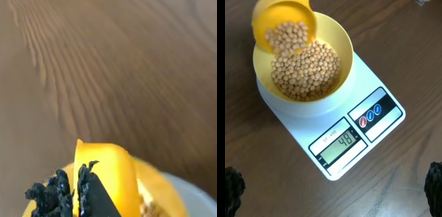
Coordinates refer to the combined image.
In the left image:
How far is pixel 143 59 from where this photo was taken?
15.44 inches

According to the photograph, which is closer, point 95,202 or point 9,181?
point 95,202

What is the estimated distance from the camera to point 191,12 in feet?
1.35

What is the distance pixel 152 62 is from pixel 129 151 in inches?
4.87

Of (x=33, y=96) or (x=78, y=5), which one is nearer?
(x=33, y=96)

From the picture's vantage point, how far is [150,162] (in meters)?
0.30

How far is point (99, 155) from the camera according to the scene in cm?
16.0

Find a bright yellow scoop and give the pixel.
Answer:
(110,182)

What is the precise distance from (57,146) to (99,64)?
0.431 ft

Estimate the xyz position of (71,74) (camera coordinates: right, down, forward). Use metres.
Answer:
(-0.055, -0.050, 0.434)

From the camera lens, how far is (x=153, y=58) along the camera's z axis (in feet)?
1.27

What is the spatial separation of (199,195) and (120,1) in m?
0.36

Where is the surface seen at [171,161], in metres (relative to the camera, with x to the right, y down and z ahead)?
(0.057, 0.049, 0.295)

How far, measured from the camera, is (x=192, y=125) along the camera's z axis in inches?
12.18

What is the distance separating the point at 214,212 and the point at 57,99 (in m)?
0.25

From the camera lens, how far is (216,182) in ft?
0.88

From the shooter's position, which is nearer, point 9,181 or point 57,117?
point 9,181

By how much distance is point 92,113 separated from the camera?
0.37m
